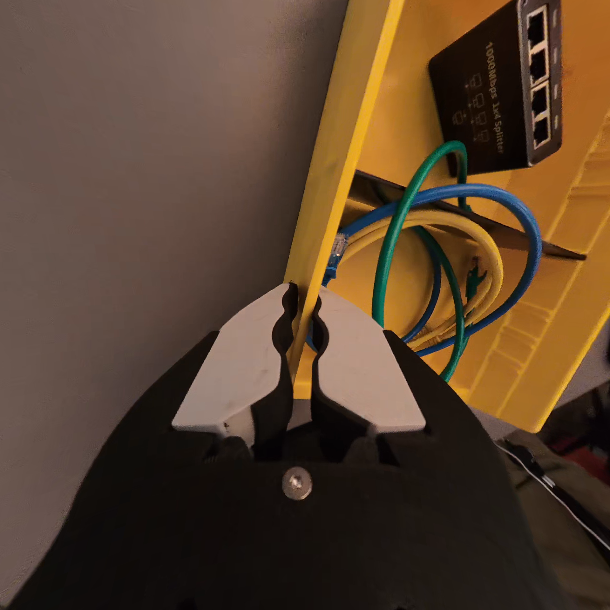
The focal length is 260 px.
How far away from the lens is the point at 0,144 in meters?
0.138

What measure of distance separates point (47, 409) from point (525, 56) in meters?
0.367

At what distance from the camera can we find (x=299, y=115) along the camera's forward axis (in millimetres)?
173

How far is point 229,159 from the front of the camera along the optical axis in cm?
17.0

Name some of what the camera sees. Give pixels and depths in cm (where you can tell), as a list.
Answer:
- blue cord (339,246)
- dark divider strip (515,237): 17.3 cm
- yellow bin (346,148): 9.8 cm
- grey table (132,165): 15.7 cm

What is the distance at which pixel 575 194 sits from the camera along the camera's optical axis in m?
0.187

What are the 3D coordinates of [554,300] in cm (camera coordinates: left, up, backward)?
(-18.8, 0.3, -19.3)

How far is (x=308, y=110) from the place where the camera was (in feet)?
0.571

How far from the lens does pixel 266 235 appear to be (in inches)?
7.60

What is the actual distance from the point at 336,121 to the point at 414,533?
0.147 meters

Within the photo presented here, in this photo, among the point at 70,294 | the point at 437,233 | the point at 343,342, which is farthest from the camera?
the point at 437,233

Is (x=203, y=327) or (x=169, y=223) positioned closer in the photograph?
(x=169, y=223)

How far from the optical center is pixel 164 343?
198 millimetres

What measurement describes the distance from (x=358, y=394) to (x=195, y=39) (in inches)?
8.14

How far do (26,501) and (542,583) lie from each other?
0.336m

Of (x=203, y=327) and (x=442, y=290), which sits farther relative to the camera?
(x=442, y=290)

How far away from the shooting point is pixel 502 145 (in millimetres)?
155

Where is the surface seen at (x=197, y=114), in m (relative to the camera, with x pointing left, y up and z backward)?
(0.066, 0.117, -0.157)
